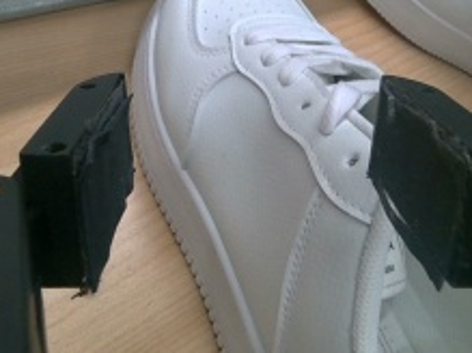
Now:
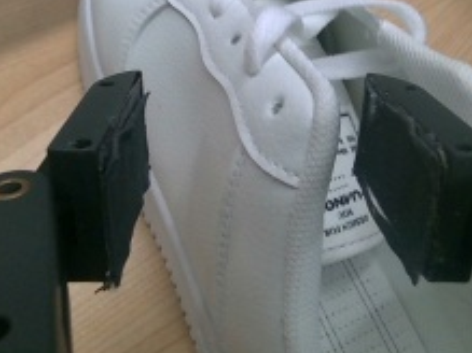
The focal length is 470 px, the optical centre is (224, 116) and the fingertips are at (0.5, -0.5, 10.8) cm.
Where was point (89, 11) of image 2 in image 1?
[152, 69]
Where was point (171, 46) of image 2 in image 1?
[238, 106]
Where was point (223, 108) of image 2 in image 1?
[297, 159]
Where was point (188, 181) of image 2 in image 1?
[255, 222]
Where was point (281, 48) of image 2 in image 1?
[349, 116]
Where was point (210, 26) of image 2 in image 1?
[279, 93]
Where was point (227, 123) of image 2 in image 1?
[302, 172]
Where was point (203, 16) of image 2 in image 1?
[272, 84]
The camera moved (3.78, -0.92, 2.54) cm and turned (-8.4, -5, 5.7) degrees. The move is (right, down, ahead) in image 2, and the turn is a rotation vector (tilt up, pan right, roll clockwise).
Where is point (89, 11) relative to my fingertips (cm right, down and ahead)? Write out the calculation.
Match in image 1: (152, 69)
Lens distortion: small
Corrected for the turn = (152, 69) rotated by (8.4, 5, -5.7) degrees = (184, 4)
Disparity in x = 184 - 89 = 95 px
Pixels from centre = 184 - 224 = -40 px
Depth = (focal length * move right - pixels from centre * move ahead) / disparity = (470 * 3.78 - (-40) * 2.54) / 95 = (1776.6 - (-101.6)) / 95 = 1878.2 / 95 = 19.8 cm
Right of the camera = (x - centre x) * depth / focal length = (89 - 224) * 19.8 / 470 = -5.7 cm
Down from the camera = (y - centre y) * depth / focal length = (11 - 116) * 19.8 / 470 = -4.4 cm
From the fingertips = (right, down, depth) - fingertips = (-5.7, -4.4, 19.8) - (0.5, -0.5, 10.8) = (-6.2, -3.9, 9.0) cm
If I closed now, would that point be between the fingertips? no
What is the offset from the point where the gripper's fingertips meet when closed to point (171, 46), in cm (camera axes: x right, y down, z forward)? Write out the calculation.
Match in image 1: (238, 106)
Lens distortion: small
Corrected for the turn = (238, 106) rotated by (8.4, 5, -5.7) degrees = (275, 33)
Disparity in x = 275 - 171 = 104 px
Pixels from centre = 275 - 224 = 51 px
Depth = (focal length * move right - pixels from centre * move ahead) / disparity = (470 * 3.78 - 51 * 2.54) / 104 = (1776.6 - 129.54) / 104 = 1647.06 / 104 = 15.8 cm
Right of the camera = (x - centre x) * depth / focal length = (171 - 224) * 15.8 / 470 = -1.8 cm
Down from the camera = (y - centre y) * depth / focal length = (46 - 116) * 15.8 / 470 = -2.4 cm
From the fingertips = (right, down, depth) - fingertips = (-1.8, -2.4, 15.8) - (0.5, -0.5, 10.8) = (-2.3, -1.9, 5.0) cm
If I closed now, would that point be between the fingertips? no
